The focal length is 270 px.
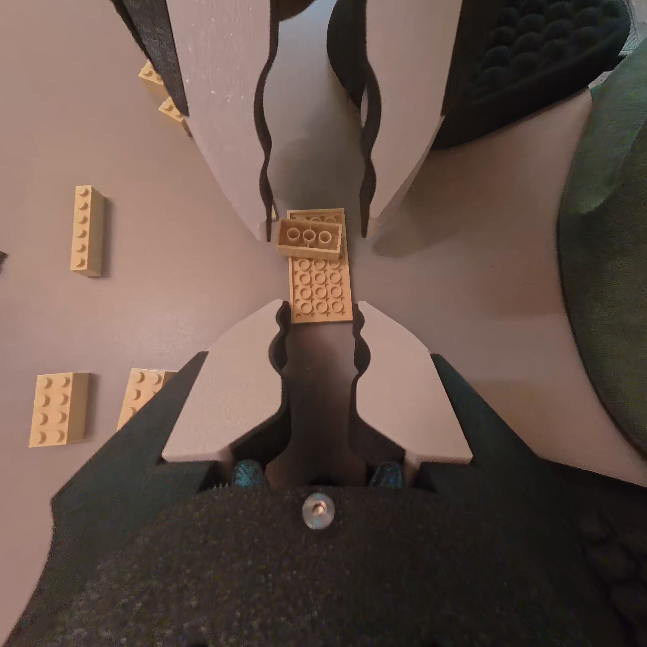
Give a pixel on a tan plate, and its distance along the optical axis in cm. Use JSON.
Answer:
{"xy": [320, 290], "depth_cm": 14.6}

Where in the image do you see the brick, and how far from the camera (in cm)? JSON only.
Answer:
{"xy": [308, 240], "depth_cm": 14.5}

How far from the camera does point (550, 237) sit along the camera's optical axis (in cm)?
15.9

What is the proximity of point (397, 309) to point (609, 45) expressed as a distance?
20.7 centimetres

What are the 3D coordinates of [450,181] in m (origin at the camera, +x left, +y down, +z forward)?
(-0.077, -0.086, 0.164)

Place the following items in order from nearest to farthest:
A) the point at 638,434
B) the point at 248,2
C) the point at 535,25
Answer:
the point at 248,2
the point at 638,434
the point at 535,25

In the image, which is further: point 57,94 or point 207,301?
point 57,94

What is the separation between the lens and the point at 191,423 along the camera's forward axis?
0.068 m

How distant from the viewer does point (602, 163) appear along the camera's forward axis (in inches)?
5.97

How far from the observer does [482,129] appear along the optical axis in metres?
0.164

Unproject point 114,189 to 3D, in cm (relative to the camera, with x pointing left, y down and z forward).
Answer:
(12.1, -7.7, 15.7)

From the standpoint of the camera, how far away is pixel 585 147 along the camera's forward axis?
0.163m

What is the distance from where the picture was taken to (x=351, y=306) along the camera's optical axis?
5.66 inches

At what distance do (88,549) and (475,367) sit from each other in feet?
0.511

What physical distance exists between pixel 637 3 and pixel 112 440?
1.315ft

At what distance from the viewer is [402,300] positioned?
150mm

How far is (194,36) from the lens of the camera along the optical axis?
0.074 meters

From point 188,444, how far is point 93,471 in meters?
0.018

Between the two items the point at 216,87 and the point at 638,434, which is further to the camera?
the point at 638,434
